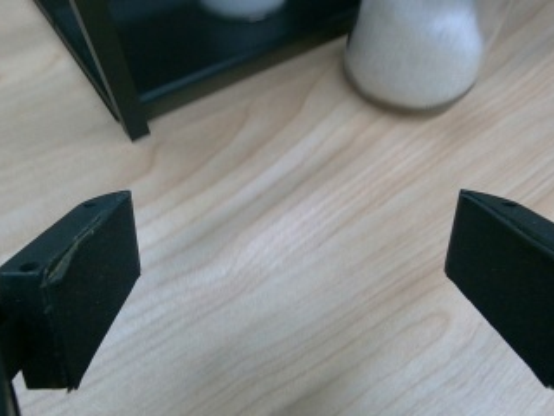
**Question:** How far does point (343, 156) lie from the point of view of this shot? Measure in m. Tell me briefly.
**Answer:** The depth of point (343, 156) is 0.17 meters.

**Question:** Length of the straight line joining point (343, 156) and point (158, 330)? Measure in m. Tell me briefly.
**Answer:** The 3D distance between point (343, 156) and point (158, 330) comes to 0.11 meters.

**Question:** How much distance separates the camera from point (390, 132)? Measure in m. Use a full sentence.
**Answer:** Relative to the camera, point (390, 132) sits at a depth of 0.18 meters.

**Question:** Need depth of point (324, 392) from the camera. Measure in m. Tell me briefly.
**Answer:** Along the camera's viewing axis, point (324, 392) is 0.12 meters out.

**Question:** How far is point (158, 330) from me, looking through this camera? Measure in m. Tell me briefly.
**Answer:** The photo places point (158, 330) at a depth of 0.12 meters.

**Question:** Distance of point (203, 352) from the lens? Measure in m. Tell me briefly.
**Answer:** The camera is separated from point (203, 352) by 0.12 meters.

